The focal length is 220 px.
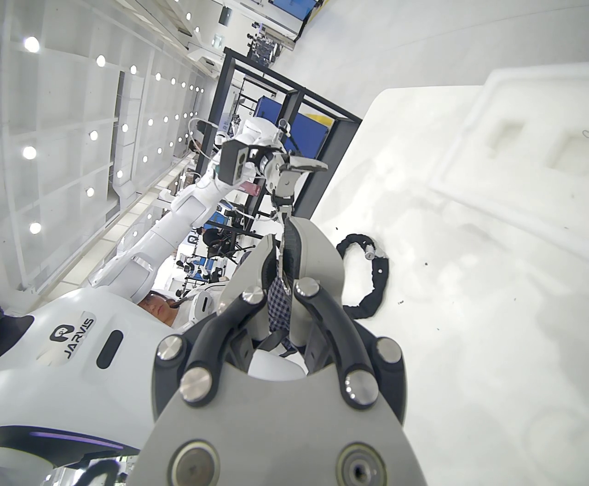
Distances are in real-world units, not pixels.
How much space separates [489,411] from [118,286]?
0.730m

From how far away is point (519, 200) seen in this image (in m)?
0.247

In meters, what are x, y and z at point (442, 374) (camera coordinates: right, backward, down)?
(0.230, -0.305, 0.206)

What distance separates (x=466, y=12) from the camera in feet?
3.440

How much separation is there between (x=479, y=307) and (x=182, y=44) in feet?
23.102

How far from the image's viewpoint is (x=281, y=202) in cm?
41.2

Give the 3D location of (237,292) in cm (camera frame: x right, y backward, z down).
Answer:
(-2.1, -9.4, 2.5)

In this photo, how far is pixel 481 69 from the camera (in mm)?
928

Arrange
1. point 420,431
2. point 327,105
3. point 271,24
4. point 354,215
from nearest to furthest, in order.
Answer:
point 420,431, point 354,215, point 327,105, point 271,24

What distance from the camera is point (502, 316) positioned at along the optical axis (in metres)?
0.259

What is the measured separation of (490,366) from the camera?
0.839ft

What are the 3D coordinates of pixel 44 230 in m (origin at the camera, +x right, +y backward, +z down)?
(-4.105, -3.509, -0.067)

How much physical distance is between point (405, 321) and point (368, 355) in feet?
1.261

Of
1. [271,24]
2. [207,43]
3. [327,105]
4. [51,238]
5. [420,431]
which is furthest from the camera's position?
[207,43]

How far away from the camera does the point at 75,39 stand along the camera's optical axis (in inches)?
108.53

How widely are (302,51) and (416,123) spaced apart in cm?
507.4

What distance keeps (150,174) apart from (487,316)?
7014 mm

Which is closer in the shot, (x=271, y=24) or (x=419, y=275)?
(x=419, y=275)

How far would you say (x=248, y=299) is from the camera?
85 mm

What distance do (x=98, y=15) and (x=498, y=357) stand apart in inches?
210.94

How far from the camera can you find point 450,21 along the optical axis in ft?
3.760

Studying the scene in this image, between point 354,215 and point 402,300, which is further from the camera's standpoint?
point 354,215

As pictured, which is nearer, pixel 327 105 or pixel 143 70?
pixel 327 105
